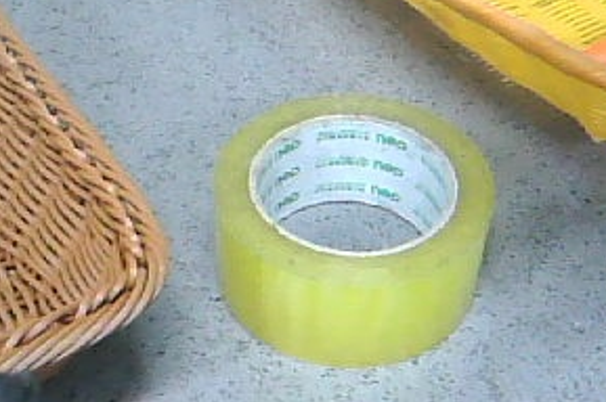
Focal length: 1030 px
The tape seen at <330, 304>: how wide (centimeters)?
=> 10.0 cm
